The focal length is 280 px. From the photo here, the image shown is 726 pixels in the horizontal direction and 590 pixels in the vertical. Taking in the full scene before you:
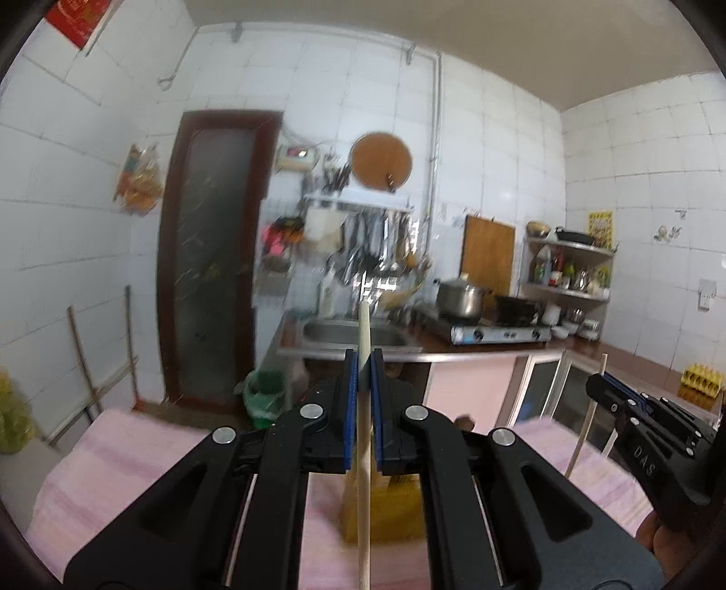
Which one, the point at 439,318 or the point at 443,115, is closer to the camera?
the point at 439,318

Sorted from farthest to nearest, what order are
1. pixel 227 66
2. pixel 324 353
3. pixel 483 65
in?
pixel 483 65 > pixel 227 66 > pixel 324 353

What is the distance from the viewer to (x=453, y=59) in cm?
150.1

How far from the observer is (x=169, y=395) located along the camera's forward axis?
145.0 cm

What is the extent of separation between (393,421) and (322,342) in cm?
104.7

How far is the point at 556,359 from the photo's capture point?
130.3 centimetres

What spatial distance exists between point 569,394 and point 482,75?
7.647 feet

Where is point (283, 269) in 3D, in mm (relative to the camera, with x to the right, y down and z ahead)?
(-399, -99, 1365)

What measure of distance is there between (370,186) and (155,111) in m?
1.530

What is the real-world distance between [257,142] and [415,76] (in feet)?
3.712

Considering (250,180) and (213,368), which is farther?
(213,368)

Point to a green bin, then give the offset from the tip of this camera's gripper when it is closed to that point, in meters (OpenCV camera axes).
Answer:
(266, 395), offset (-0.451, 0.460, 1.053)

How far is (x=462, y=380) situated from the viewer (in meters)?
1.206

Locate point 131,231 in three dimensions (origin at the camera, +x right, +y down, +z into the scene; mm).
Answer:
(-1415, -351, 1254)

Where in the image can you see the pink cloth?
[114, 459]

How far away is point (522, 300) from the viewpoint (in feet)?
4.559

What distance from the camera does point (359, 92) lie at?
4.661 ft

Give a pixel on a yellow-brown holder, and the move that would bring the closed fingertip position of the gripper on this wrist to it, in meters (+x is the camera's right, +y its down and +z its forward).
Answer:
[381,513], offset (0.022, 0.224, 0.115)

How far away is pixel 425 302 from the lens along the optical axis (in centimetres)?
165.8

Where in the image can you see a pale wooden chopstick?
(364, 436)

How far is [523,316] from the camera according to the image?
1.395 meters
